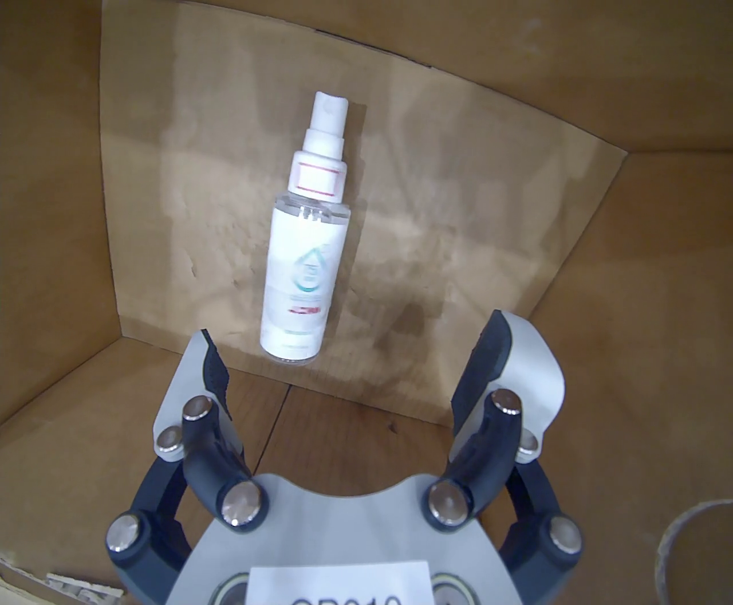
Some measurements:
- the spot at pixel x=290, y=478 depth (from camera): 164 millimetres
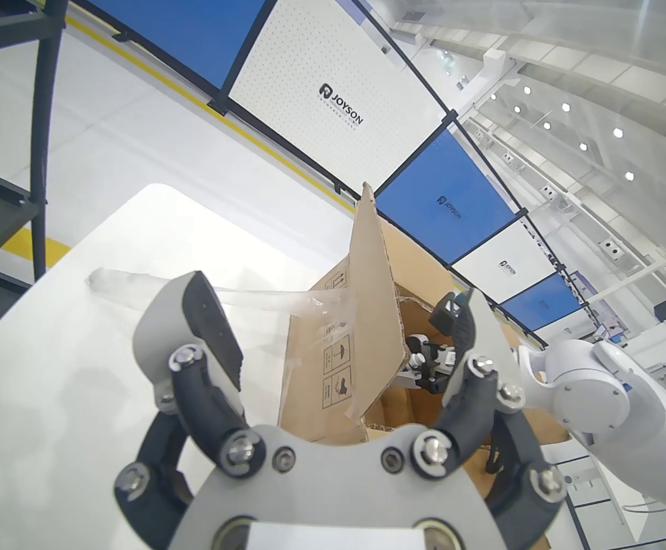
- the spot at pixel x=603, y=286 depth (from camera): 4601 millimetres
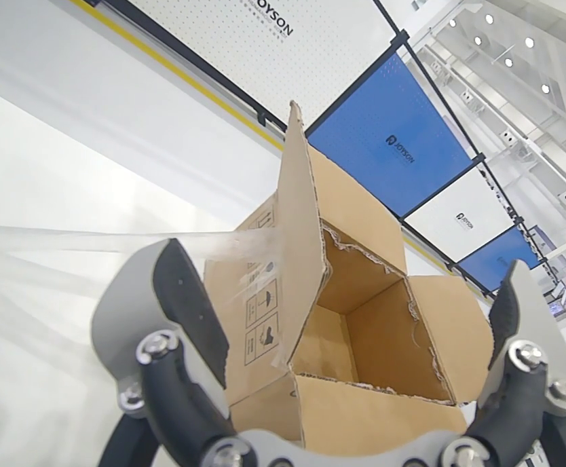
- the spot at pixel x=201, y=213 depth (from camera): 555 millimetres
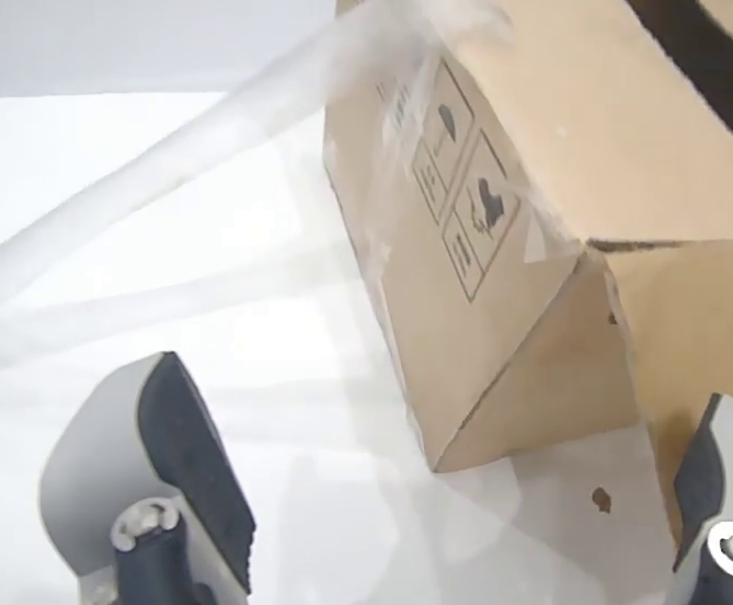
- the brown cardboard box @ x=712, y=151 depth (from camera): 184 millimetres
